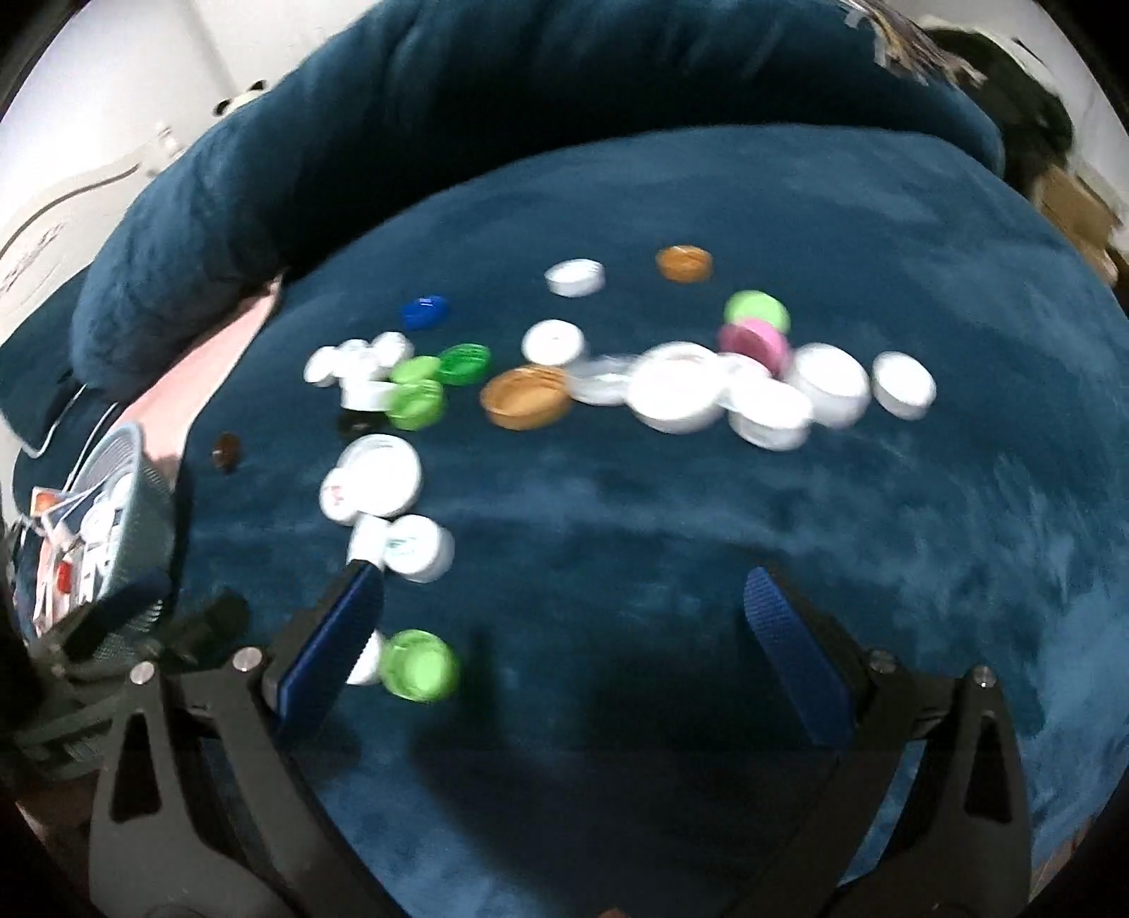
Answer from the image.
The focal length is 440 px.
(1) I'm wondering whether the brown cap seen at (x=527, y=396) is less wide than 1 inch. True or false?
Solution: False.
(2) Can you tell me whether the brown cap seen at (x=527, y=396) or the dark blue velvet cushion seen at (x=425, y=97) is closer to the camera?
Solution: The brown cap.
